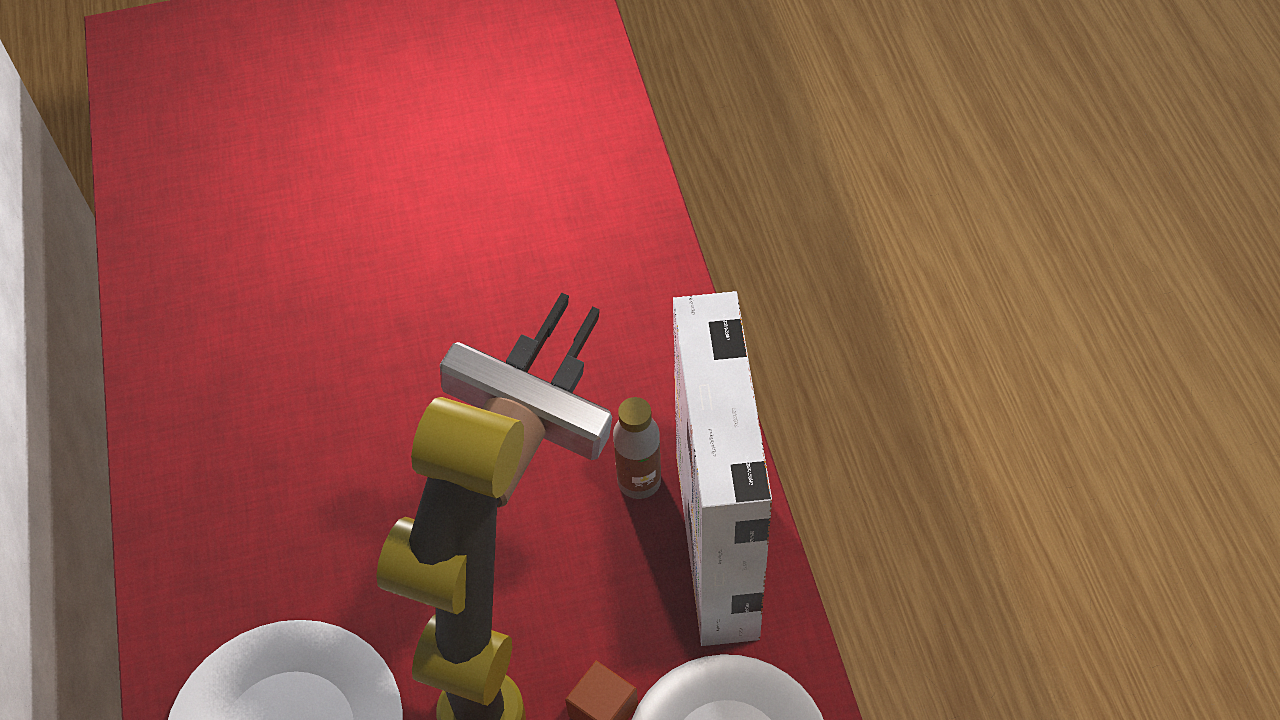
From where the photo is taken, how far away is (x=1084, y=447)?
2.385 metres

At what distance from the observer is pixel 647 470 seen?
4.629 ft

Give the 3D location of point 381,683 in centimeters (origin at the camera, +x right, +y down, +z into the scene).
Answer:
(-23.2, 29.1, 134.2)

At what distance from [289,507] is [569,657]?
1.052 feet

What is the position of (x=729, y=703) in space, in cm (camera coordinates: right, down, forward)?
(8.0, 30.6, 133.2)

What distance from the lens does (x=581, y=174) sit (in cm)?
168.5

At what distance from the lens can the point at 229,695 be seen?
134.8 cm

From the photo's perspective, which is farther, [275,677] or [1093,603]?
[1093,603]

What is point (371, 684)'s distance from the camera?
4.408 feet

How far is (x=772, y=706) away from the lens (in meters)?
1.325

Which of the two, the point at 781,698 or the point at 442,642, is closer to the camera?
the point at 442,642

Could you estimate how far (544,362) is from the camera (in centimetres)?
154.5

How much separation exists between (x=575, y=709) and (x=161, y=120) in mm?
895

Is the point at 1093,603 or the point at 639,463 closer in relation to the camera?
the point at 639,463

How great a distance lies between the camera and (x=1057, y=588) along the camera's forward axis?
2.251 metres

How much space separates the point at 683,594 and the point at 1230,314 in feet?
4.930

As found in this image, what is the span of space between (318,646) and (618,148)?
2.179 ft

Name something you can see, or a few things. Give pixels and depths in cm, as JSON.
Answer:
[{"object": "cube", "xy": [601, 696], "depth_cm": 129.7}, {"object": "box", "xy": [720, 467], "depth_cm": 116.0}]
